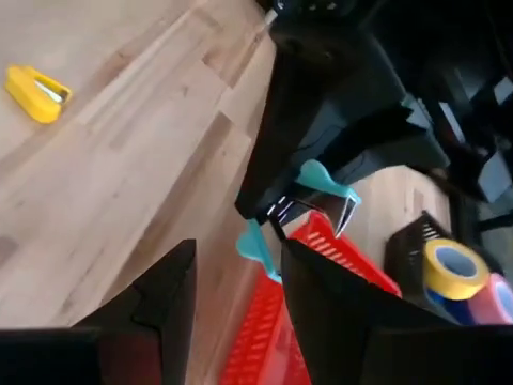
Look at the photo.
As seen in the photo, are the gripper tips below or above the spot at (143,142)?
The gripper tips appear below the spot at (143,142) in the photo.
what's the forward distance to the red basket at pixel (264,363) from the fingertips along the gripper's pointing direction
2.2 in.
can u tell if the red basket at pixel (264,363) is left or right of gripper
It's right for the red basket at pixel (264,363).
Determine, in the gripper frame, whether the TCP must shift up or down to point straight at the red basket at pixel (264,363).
Go down.
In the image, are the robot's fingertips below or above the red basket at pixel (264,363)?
The robot's fingertips appear above the red basket at pixel (264,363) in the image.
